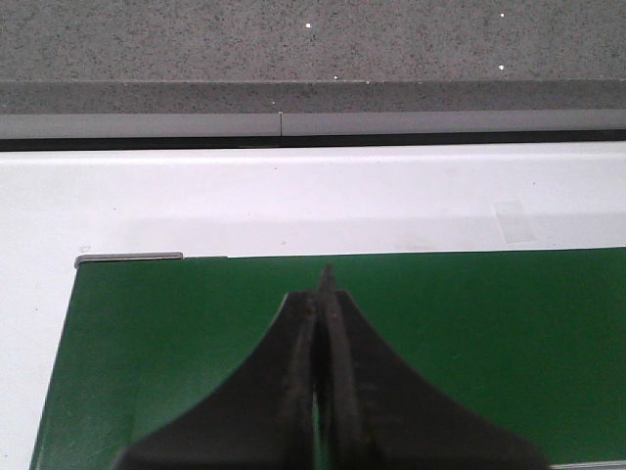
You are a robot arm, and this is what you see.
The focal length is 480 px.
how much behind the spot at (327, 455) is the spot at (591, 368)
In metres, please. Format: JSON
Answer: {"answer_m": 0.253}
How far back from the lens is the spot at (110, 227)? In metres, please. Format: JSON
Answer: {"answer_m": 0.451}
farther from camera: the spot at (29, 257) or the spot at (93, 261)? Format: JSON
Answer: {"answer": "spot at (29, 257)"}
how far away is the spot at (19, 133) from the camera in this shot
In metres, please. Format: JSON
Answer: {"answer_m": 0.489}
